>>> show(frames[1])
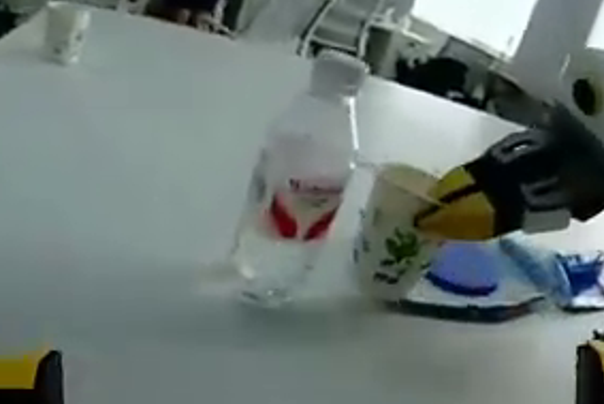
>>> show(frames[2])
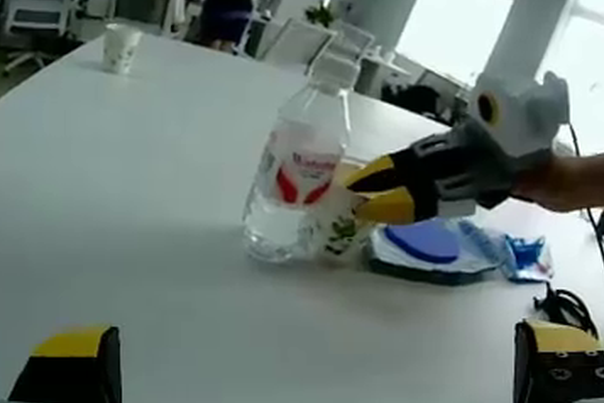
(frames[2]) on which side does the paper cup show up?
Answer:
left
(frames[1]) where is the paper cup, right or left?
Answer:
right
